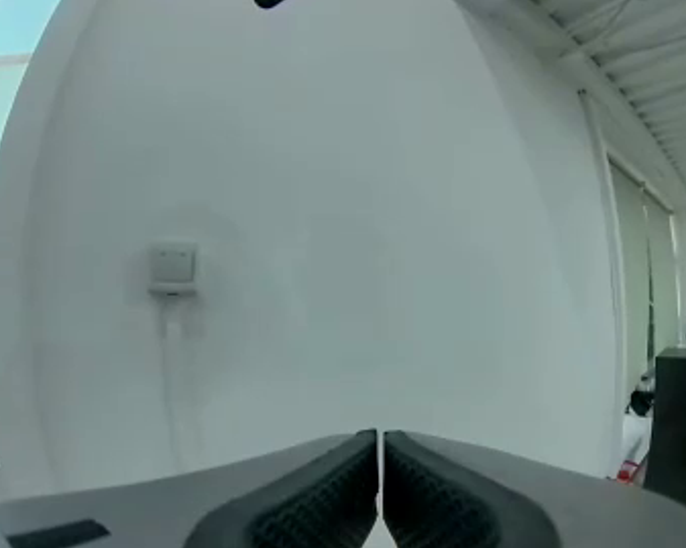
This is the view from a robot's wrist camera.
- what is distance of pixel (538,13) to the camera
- 1.08 metres
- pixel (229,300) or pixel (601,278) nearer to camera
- pixel (229,300)
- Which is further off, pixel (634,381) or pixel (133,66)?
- pixel (634,381)
